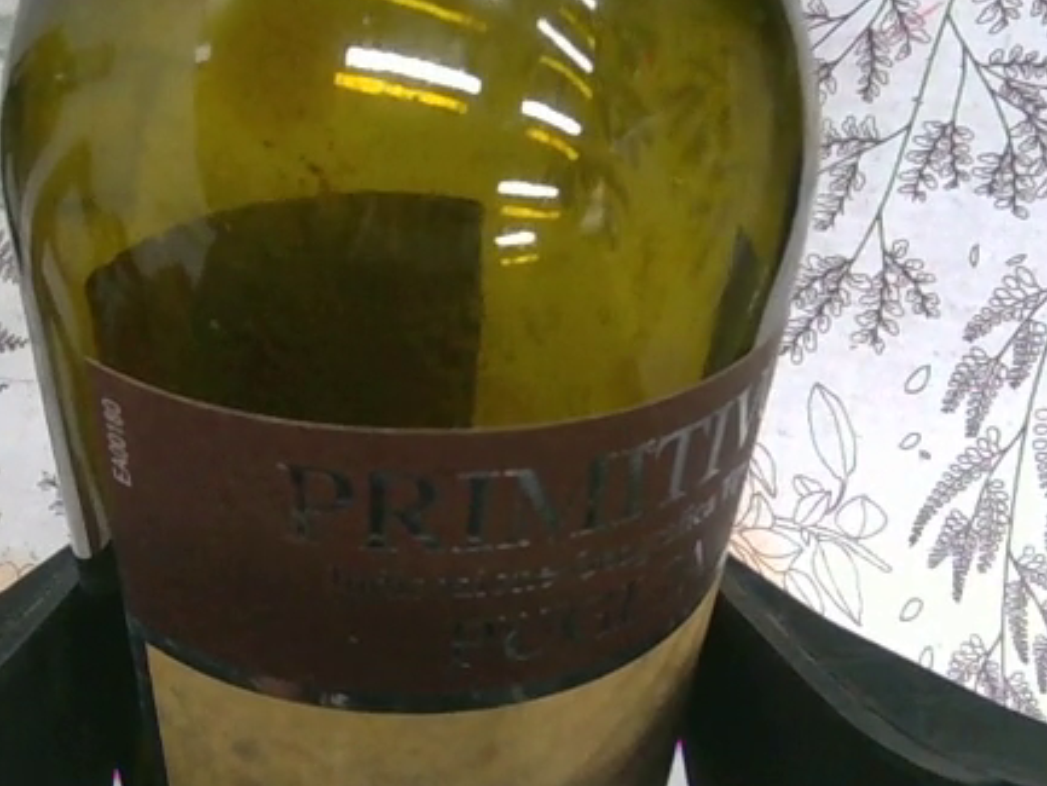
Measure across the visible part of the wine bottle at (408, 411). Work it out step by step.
Actual span ≈ 6.0 cm
Edge pixels: (64, 411), (760, 411)
Span in pixels = 760 - 64 = 696 px
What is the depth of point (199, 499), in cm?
8.1
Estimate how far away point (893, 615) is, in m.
0.21
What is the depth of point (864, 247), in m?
0.23
